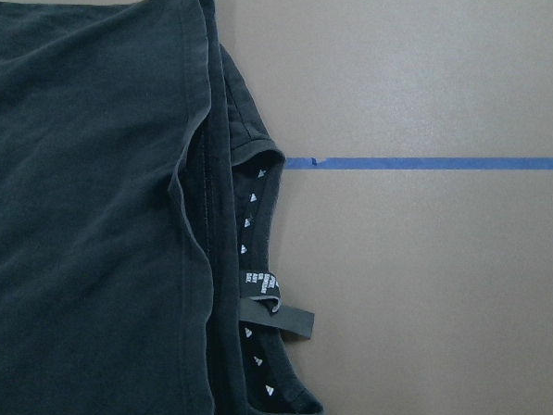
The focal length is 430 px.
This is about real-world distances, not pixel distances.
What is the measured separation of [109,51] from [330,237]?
252 millimetres

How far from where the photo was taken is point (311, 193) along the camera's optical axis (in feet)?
1.06

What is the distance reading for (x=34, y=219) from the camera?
0.32 m

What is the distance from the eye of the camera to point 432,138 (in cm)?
33.5

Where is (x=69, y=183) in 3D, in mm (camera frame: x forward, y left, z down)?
(326, 158, -18)

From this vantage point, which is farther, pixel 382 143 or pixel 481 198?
pixel 382 143

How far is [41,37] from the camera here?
1.244ft

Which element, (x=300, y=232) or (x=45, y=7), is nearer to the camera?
(x=300, y=232)

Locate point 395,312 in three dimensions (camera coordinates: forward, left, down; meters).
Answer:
(0.285, -0.079, 0.070)

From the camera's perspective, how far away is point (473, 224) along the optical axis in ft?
1.00

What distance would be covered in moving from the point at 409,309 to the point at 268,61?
0.776 ft

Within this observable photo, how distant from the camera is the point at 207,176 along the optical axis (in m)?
0.32

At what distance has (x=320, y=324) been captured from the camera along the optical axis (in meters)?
0.28

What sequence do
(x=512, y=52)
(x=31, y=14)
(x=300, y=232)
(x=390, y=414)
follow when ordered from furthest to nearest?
(x=31, y=14) > (x=512, y=52) > (x=300, y=232) > (x=390, y=414)

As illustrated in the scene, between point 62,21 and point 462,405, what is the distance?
44.4 cm

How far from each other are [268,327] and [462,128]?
0.21 metres

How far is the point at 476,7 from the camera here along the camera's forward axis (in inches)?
15.14

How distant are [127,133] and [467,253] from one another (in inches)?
10.66

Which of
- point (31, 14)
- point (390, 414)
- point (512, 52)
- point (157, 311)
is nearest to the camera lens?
point (390, 414)

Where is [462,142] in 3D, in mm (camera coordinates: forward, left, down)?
(332, -144, -50)

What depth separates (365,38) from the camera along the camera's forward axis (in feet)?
1.24

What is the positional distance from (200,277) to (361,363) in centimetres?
11.9
